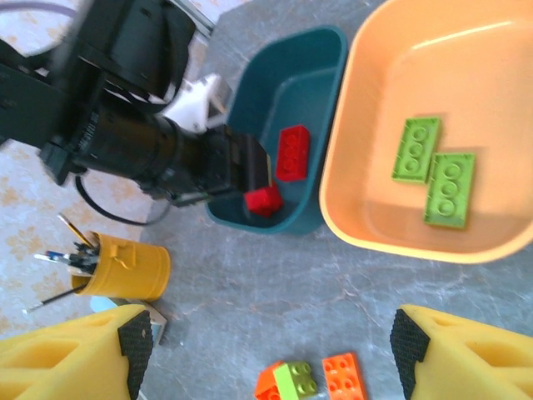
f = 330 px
the location of the orange tub located at (452, 60) relative to the lime green brick located at (295, 382), in camera left/right, up/down, forward/back: 0.16 m to the right, 0.30 m up and 0.02 m forward
The photo shows the orange brick located at (345, 382), relative to the orange tub located at (452, 60), on the left.
The way the orange tub located at (452, 60) must go, vertically in the frame, to land at the orange brick located at (345, 382) is down.
